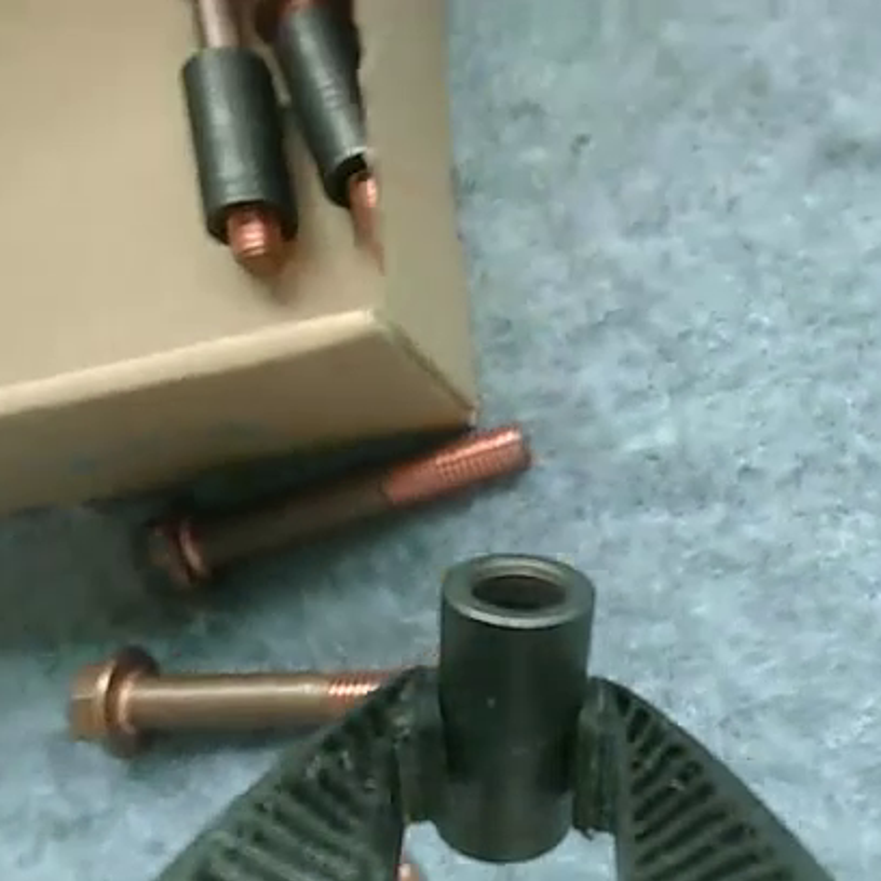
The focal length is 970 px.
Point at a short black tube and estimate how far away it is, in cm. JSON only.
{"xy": [514, 692], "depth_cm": 11.2}
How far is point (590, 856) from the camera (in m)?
0.17
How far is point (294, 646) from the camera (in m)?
0.19
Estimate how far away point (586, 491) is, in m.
0.18
